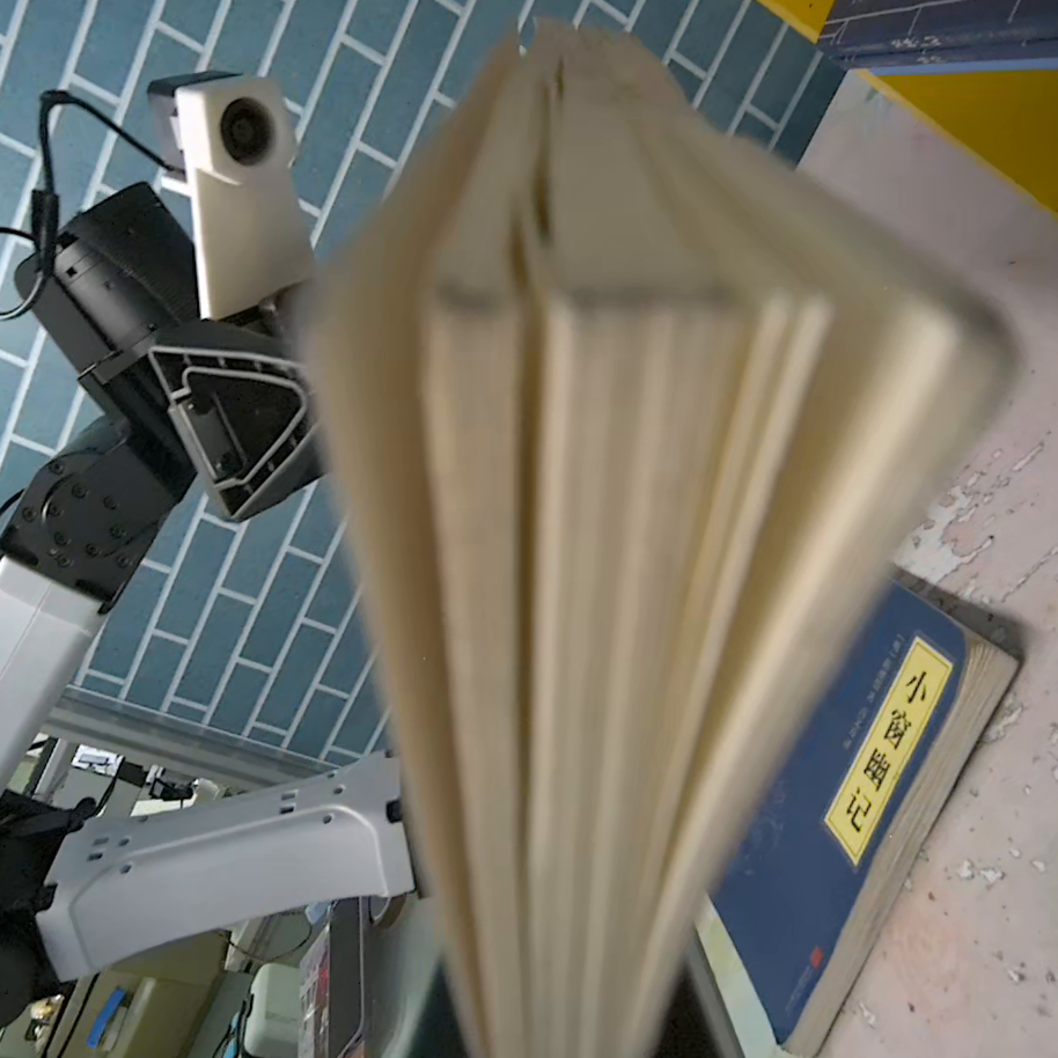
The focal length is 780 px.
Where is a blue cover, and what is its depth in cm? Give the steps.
Pixel: (790, 891)
Opposite edges: (748, 971), (939, 611)
Apparent size = √((939 − 748)² + (971 − 611)²) = 408 px
Real size ≈ 18.2 cm
Depth = focal length × real size ÷ apparent size = 780 × 18.2 ÷ 408 = 34.8 cm
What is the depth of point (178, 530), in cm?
70.8
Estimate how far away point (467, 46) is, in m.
0.636
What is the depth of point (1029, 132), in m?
0.363
